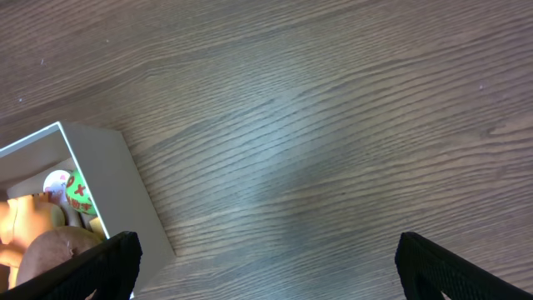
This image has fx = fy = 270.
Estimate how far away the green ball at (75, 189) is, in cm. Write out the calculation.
Actual span: about 4.4 cm
Edges: (70, 176), (84, 213)
Span in pixels = sqrt((84 - 70)^2 + (213 - 176)^2) = 40 px
Depth = focal length * actual span / span in pixels = 270 * 4.4 / 40 = 29.7 cm
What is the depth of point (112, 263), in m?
0.080
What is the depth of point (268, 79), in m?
0.354
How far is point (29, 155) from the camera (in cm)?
30.2
